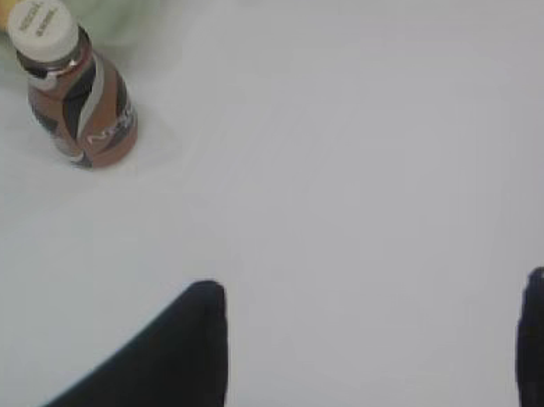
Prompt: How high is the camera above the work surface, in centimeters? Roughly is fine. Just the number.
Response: 49

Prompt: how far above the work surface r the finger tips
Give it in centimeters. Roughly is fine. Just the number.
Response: 37

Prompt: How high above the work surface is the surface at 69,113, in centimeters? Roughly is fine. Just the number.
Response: 10

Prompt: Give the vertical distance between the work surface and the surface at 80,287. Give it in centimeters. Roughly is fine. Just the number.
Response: 0

